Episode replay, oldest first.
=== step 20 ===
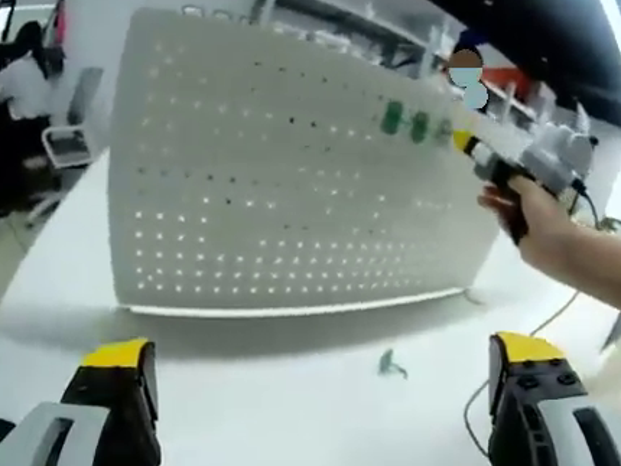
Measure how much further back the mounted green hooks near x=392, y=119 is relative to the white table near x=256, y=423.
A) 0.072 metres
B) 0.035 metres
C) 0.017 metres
A
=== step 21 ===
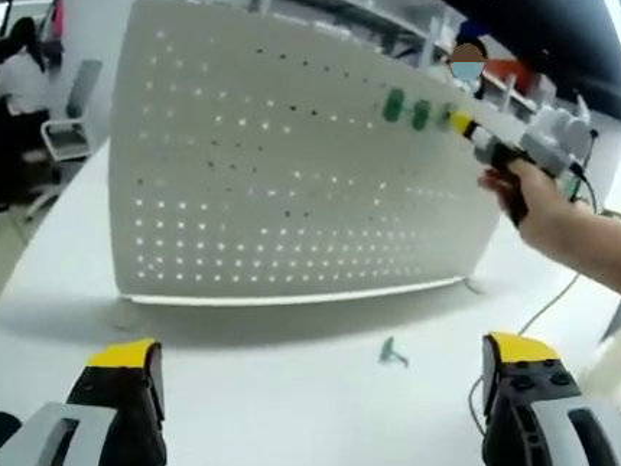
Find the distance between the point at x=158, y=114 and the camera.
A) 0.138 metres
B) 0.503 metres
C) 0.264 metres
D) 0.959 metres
C
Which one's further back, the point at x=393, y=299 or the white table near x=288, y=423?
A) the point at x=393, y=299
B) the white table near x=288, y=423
A
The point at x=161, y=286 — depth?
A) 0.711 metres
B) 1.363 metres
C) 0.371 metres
C
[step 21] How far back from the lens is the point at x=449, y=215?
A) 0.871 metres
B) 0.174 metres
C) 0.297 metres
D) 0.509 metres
D
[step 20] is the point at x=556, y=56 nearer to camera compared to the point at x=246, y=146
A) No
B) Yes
A
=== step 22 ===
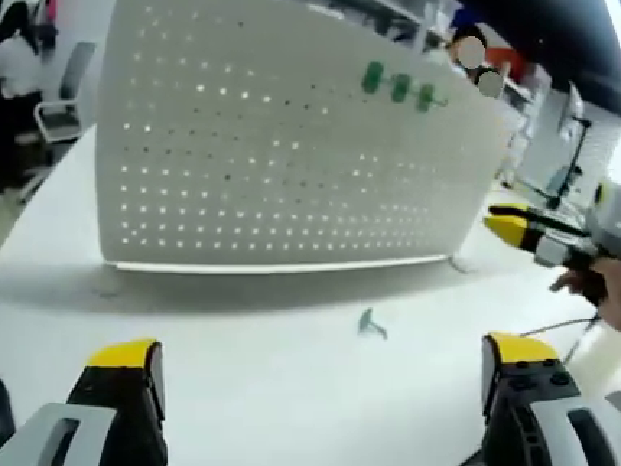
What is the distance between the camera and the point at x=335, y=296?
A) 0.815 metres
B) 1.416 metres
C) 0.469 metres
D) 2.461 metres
C
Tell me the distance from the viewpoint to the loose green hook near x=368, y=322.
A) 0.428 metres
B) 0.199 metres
A
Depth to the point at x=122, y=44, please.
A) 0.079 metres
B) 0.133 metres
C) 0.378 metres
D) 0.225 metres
D
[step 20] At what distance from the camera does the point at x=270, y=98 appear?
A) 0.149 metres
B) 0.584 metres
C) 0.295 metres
C
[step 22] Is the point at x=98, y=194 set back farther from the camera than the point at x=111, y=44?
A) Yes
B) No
A
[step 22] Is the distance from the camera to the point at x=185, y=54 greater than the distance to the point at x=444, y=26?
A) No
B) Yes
A
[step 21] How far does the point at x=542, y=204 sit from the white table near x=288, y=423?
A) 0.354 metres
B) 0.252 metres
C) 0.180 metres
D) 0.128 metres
A
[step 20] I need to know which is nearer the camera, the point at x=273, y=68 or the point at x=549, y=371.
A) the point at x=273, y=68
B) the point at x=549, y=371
B
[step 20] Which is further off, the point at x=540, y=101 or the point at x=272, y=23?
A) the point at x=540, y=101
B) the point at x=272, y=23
A
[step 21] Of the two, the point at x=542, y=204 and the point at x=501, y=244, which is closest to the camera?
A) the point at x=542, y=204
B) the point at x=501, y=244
A
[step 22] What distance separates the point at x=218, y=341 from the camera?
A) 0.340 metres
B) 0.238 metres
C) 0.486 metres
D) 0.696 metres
A
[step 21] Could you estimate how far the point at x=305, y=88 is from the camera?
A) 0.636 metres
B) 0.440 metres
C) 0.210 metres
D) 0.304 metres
D
